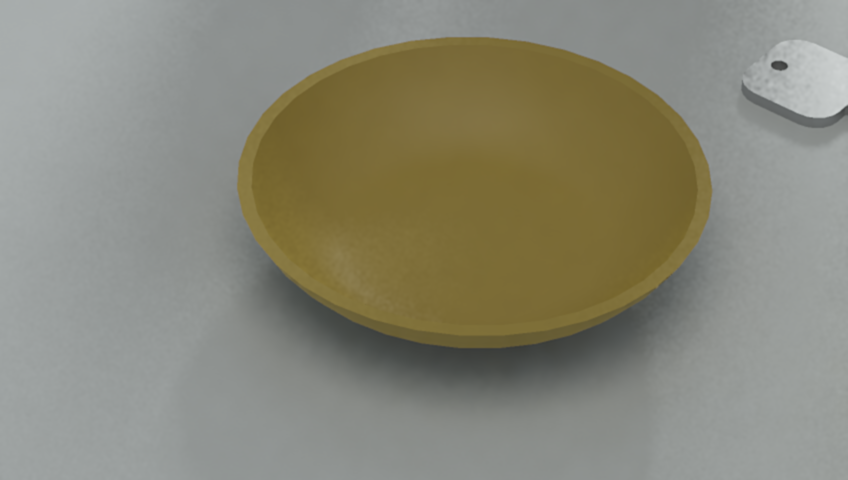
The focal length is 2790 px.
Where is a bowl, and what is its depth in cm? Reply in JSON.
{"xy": [474, 190], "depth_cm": 59.8}
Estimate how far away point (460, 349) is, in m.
0.57
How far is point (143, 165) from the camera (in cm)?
61.0
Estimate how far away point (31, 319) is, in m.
0.57
